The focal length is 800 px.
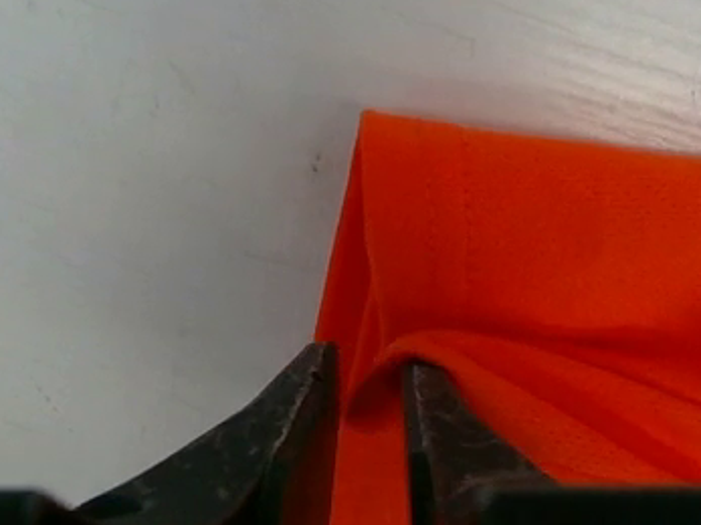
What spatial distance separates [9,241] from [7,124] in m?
0.026

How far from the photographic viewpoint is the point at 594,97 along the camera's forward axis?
0.153 meters

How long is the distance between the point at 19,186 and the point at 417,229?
88mm

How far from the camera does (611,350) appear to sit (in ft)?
0.514

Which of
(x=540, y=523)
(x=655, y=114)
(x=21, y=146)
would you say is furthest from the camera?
(x=21, y=146)

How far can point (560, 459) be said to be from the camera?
156 mm

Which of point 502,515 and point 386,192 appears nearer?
point 502,515

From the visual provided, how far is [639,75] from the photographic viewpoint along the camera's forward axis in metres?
0.150

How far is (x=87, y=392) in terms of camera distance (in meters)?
0.185

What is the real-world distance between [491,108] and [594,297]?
43mm

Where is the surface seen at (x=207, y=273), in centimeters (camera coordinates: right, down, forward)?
(-3.1, 0.2, 17.4)

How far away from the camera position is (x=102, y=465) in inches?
7.40

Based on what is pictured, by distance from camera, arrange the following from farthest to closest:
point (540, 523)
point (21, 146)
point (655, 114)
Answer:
point (21, 146) → point (655, 114) → point (540, 523)

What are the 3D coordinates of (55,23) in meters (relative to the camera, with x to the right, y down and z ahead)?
(-0.061, -0.049, 0.168)

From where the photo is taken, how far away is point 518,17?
15.2 centimetres

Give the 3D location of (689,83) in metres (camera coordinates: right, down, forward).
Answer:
(0.065, -0.034, 0.149)

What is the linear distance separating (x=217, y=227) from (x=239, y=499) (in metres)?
0.099

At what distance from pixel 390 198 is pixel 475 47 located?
3.4 centimetres

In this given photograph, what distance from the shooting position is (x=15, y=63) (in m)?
0.171

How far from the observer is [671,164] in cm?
14.9

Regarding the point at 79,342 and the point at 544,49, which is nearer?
the point at 544,49

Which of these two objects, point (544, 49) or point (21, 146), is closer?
point (544, 49)
